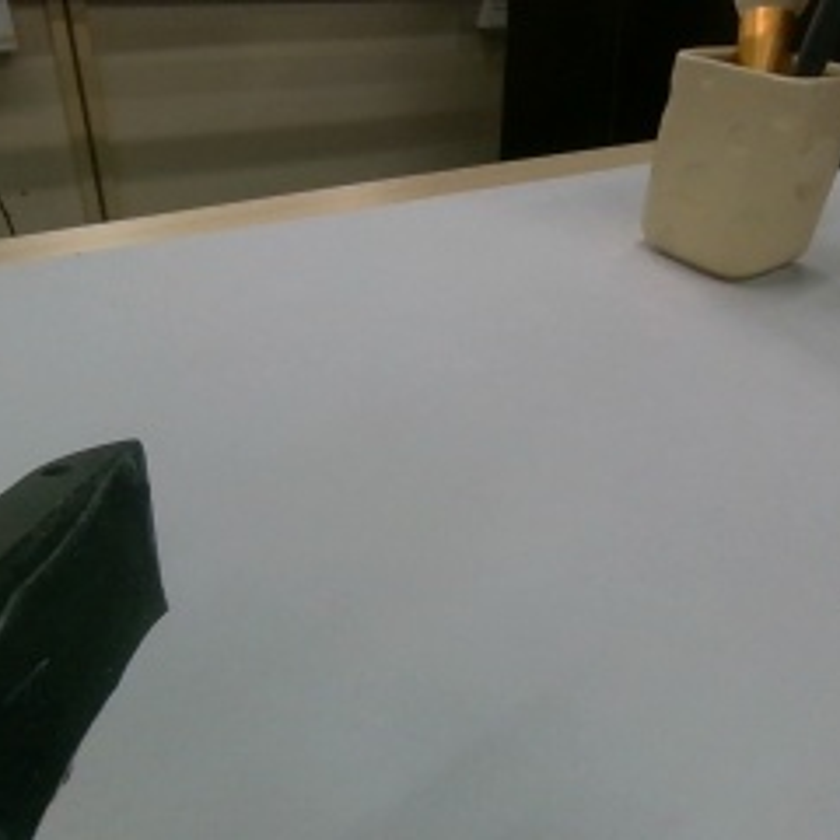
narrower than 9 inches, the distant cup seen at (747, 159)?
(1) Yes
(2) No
(1)
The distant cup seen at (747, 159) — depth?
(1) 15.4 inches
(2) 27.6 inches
(1)
